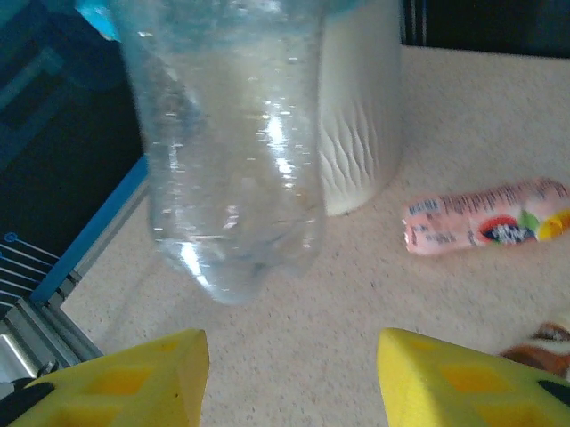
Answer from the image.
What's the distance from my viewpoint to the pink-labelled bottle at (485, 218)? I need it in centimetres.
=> 37.1 cm.
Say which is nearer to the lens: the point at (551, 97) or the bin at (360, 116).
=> The bin at (360, 116).
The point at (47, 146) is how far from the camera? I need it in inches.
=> 23.5 in.
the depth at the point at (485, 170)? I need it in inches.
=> 17.9 in.
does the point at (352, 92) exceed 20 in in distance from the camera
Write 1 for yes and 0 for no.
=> 0
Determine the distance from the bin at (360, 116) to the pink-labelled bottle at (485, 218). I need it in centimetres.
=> 17.4 cm.
